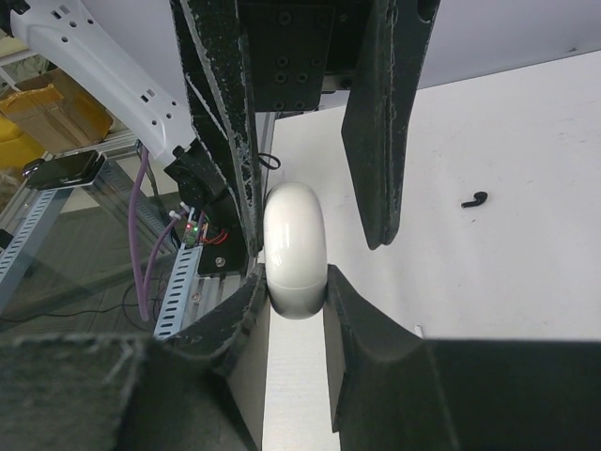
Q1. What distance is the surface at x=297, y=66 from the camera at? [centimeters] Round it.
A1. 16 centimeters

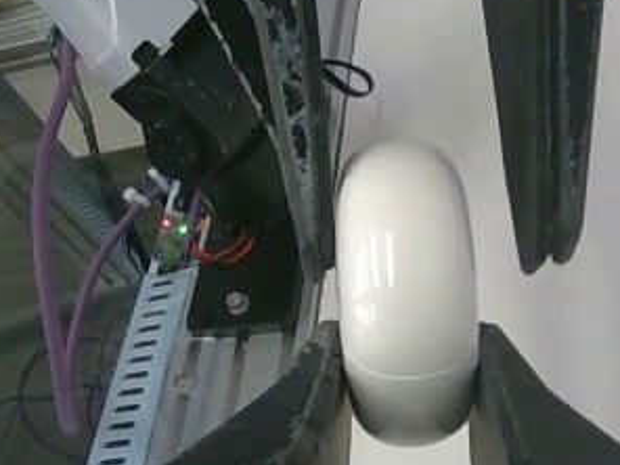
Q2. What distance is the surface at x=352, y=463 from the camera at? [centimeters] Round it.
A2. 41 centimeters

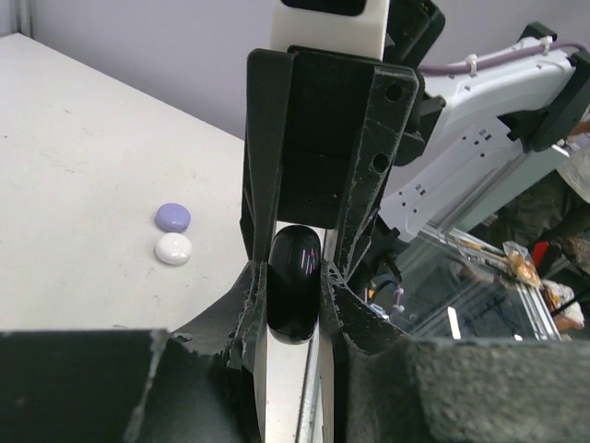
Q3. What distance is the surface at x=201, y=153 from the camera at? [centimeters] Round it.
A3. 69 centimeters

